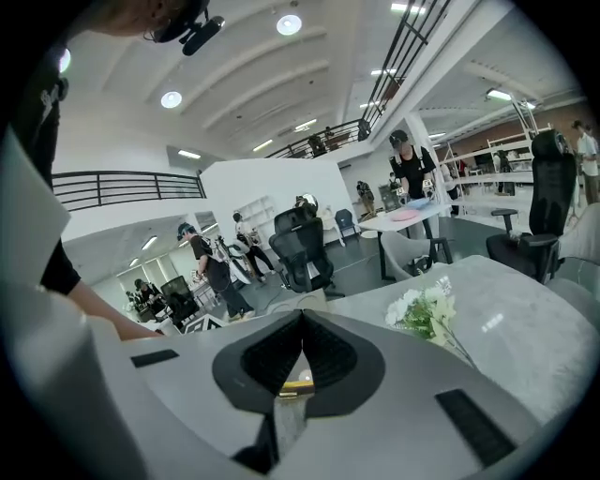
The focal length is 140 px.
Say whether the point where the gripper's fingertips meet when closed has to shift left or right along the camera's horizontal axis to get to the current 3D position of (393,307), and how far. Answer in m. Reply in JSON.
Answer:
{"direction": "right", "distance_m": 0.252}

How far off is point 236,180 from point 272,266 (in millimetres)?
2585

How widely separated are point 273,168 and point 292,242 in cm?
301.0

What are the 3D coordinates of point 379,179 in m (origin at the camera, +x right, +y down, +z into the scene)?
(3.222, -2.504, 5.244)

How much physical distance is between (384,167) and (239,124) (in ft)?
21.566

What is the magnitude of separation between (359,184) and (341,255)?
373.6 cm

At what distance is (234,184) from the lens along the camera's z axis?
3.623 m

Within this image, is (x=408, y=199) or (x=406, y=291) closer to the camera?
(x=406, y=291)

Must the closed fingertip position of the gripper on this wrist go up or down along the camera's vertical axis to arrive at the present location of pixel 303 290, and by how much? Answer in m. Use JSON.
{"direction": "down", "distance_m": 0.454}

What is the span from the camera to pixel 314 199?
11.286 ft

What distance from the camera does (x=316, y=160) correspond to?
3.392m

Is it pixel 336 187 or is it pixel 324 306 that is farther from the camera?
pixel 336 187

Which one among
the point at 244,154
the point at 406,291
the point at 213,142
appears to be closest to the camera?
the point at 406,291

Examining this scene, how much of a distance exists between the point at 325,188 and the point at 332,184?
0.212 meters

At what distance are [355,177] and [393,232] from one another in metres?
5.326

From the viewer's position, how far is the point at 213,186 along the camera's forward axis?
145.60 inches

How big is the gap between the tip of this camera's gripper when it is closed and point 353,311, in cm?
42.0

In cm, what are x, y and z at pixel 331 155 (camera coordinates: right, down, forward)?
(102.8, -296.6, 450.4)

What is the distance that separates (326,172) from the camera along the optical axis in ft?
11.252

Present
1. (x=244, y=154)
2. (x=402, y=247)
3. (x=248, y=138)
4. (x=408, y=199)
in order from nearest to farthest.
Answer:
(x=402, y=247), (x=408, y=199), (x=248, y=138), (x=244, y=154)

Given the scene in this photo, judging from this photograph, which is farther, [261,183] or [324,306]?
[261,183]

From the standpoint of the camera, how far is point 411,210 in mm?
1145

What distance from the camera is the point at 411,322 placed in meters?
0.262

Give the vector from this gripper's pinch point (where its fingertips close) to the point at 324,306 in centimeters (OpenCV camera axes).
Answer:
(8.3, 17.2, 34.0)

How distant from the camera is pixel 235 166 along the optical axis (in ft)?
11.580

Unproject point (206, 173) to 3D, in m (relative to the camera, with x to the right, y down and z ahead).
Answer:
(-2.940, -2.018, 3.652)

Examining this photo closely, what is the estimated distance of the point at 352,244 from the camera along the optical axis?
11.175 ft
